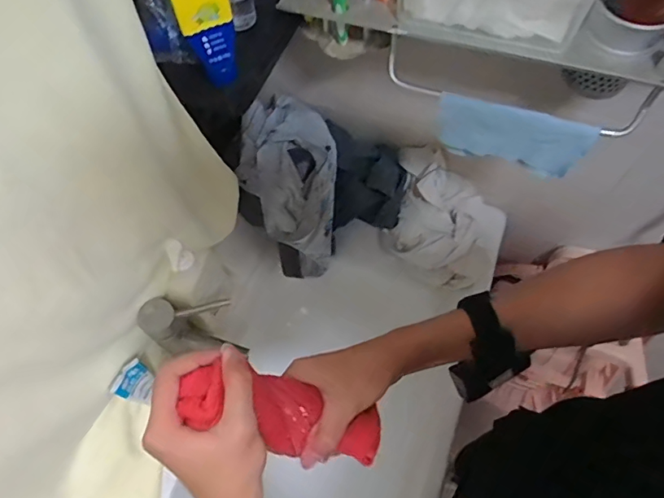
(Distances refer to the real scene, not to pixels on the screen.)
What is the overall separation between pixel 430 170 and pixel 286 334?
36.6cm

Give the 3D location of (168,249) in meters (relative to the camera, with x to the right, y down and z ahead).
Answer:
(-0.204, 0.001, 0.598)

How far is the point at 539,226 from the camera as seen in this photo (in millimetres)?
812

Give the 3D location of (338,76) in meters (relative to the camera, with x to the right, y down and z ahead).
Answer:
(0.010, -0.250, 0.697)

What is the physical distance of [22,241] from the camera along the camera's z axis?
1.197 feet

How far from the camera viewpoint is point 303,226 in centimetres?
74.0

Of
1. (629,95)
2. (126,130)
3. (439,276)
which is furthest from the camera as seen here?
(439,276)

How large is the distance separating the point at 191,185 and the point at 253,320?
332 mm

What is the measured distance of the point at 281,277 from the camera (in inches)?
32.37

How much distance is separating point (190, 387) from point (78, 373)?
0.945 feet

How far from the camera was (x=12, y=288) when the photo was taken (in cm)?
37.9

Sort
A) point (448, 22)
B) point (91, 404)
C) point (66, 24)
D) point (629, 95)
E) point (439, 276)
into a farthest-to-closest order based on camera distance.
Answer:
point (439, 276) → point (91, 404) → point (629, 95) → point (448, 22) → point (66, 24)

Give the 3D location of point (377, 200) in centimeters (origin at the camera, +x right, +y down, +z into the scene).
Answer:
(7.6, -8.2, 80.9)

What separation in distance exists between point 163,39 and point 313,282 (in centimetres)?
45.0

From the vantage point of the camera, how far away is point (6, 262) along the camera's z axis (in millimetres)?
359

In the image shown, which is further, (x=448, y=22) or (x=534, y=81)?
(x=534, y=81)

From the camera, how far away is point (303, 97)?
2.473ft

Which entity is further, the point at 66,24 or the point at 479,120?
the point at 479,120

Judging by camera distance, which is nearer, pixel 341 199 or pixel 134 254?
pixel 134 254

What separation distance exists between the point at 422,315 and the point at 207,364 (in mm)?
508

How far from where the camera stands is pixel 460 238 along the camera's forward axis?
2.436 feet

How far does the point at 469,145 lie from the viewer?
53.9 cm
